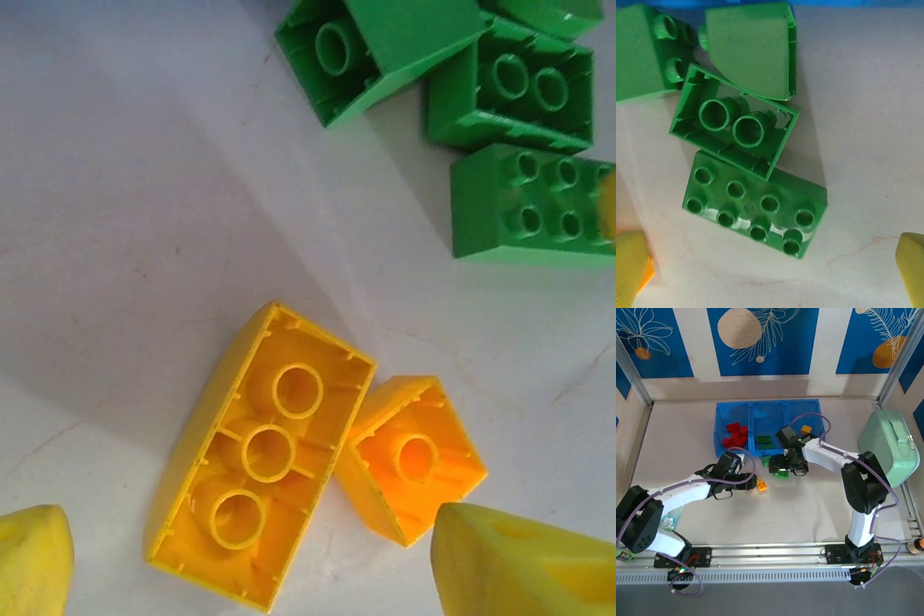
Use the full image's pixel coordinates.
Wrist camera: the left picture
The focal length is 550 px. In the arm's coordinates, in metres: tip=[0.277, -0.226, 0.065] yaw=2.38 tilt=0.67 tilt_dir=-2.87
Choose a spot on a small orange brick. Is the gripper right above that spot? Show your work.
Small orange brick: at (407, 463)
Spot straight below the gripper: (205, 503)
Gap right in the picture ≈ 0.055 m
Gap up in the picture ≈ 0.005 m
Picture right, in the arm's axes = (cos(yaw), sin(yaw)) = (cos(2.38), sin(2.38)) = (-0.724, 0.690)
Picture up, in the arm's axes = (-sin(yaw), cos(yaw)) = (-0.690, -0.724)
Move = gap right × picture right + gap up × picture up = 0.055 × (-0.724, 0.690) + 0.005 × (-0.690, -0.724) = (-0.043, 0.034) m
New position = tip + move = (0.277, -0.226) + (-0.043, 0.034) = (0.234, -0.192) m
Length of the move = √((-0.043)² + 0.034²) = 0.055 m
Lined up (within 0.02 m)? 0.055 ≥ 0.02, so no
